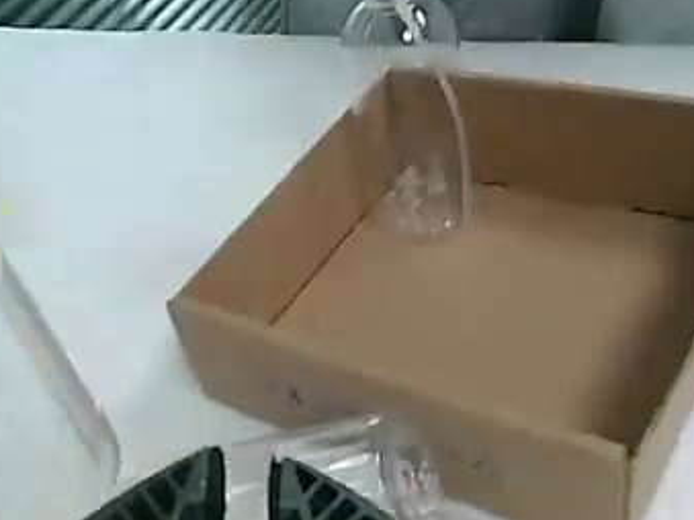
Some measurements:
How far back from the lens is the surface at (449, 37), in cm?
approximately 33.6 cm

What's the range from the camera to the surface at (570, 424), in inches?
approximately 11.9 in

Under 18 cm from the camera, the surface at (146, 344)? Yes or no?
no

